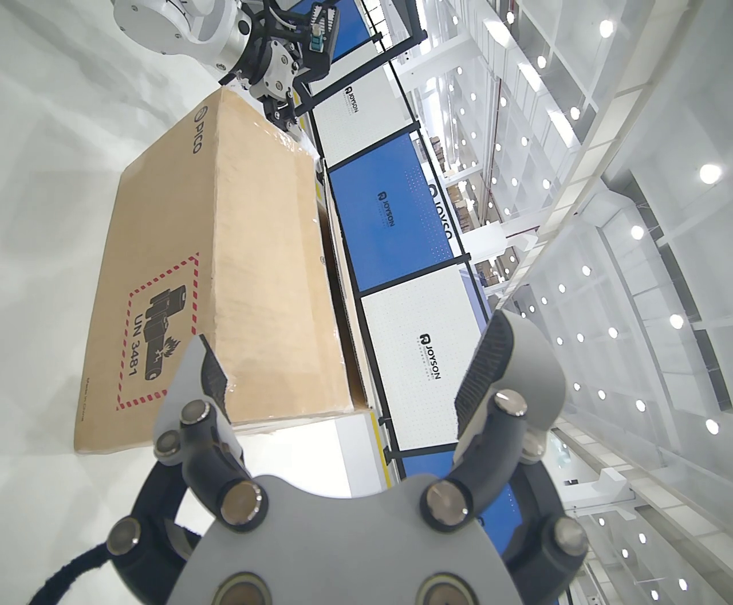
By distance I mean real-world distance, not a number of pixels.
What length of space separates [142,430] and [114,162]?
0.319 m

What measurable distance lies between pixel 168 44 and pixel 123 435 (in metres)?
0.397

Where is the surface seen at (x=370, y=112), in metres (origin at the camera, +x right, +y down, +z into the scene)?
(0.157, -2.001, 2.750)

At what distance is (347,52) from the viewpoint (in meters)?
2.781

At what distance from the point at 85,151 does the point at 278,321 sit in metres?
0.305

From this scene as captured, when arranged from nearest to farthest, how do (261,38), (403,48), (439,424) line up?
1. (261,38)
2. (403,48)
3. (439,424)

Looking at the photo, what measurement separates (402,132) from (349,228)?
3.630 feet

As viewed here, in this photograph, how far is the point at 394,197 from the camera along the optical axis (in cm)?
269.7

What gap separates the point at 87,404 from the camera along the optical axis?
0.723 ft

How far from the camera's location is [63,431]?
0.213m

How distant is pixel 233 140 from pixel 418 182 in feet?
8.882

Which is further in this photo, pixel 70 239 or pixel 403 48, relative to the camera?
pixel 403 48

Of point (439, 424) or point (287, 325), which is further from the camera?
point (439, 424)

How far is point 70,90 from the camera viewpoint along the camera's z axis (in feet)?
0.912

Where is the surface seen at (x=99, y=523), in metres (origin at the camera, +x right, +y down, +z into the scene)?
(-0.209, 0.175, 0.214)

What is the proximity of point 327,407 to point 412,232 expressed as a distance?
100.53 inches

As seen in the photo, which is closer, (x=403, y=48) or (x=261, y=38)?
(x=261, y=38)

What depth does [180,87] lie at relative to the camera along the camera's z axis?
45.3cm

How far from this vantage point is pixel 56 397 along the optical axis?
215 mm

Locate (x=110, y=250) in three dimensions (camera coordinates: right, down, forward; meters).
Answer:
(-0.244, -0.058, 0.269)

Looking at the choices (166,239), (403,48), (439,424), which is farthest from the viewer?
(439,424)

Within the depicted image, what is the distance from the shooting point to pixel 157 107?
0.395 metres

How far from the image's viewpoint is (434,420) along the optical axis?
2313mm
